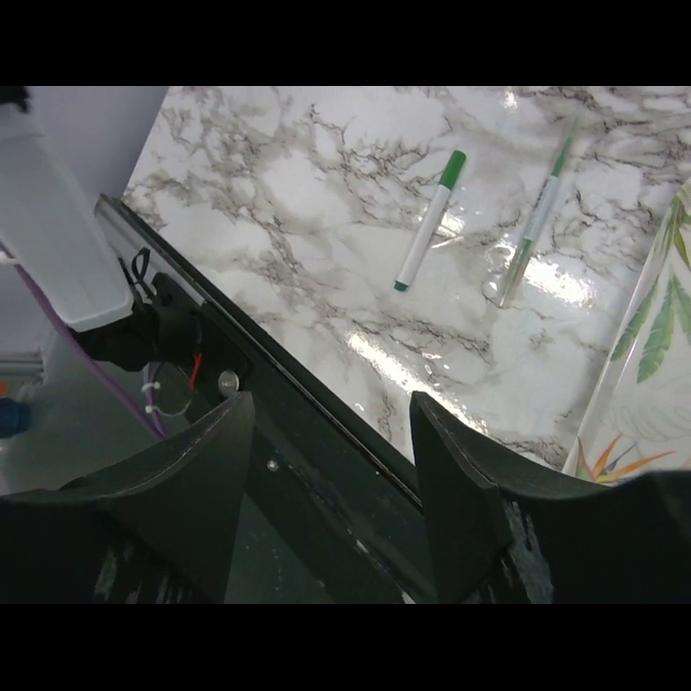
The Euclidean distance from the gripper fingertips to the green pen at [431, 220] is 252 millimetres.
